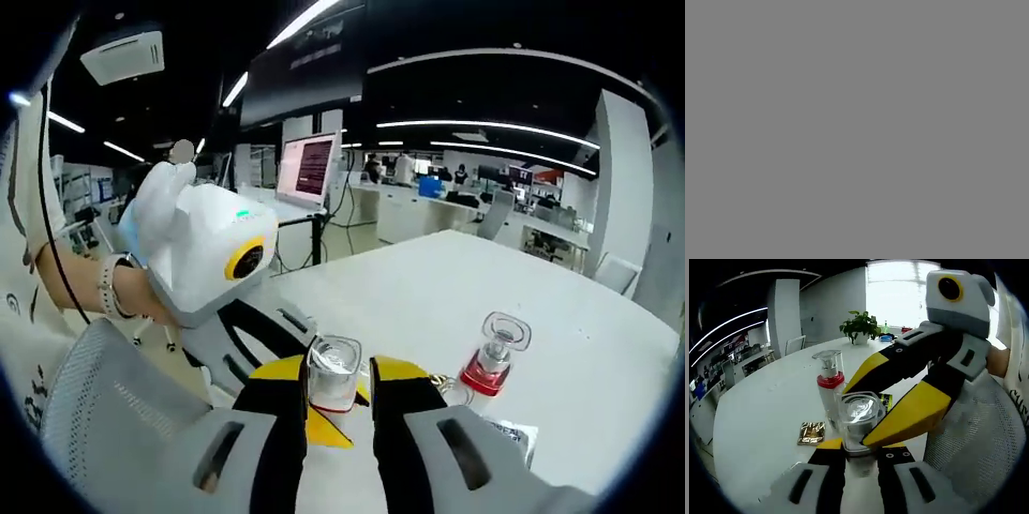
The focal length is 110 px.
In camera coordinates, the red-collared pump bottle at 827,386 has a depth of 16 cm.
The distance from the camera to the green-yellow sachet at 886,402 is 31 cm.
The estimated depth of the potted plant at 860,325 from the camera is 87 cm.
From where the picture was taken, the spot at pixel 818,322 is about 268 cm away.
The camera is separated from the spot at pixel 871,313 by 216 cm.
